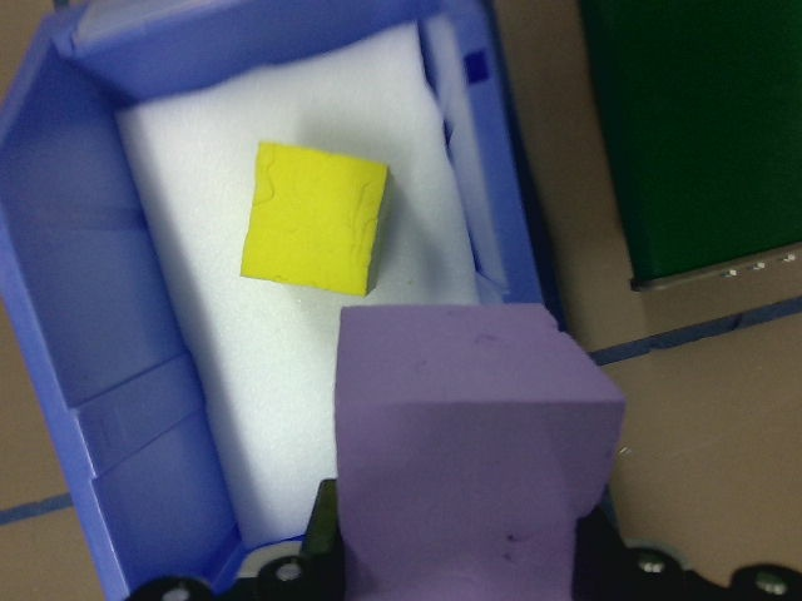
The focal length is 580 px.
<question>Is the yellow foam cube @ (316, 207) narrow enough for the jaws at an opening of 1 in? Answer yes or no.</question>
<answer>No.</answer>
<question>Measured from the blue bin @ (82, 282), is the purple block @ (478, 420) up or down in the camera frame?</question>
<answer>Down.</answer>
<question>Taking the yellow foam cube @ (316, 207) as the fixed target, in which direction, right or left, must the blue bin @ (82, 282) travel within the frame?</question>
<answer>Right.</answer>
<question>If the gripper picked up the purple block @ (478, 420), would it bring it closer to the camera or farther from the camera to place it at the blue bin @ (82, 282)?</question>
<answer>Farther.</answer>
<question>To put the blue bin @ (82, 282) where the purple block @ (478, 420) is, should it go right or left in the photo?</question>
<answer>Right.</answer>
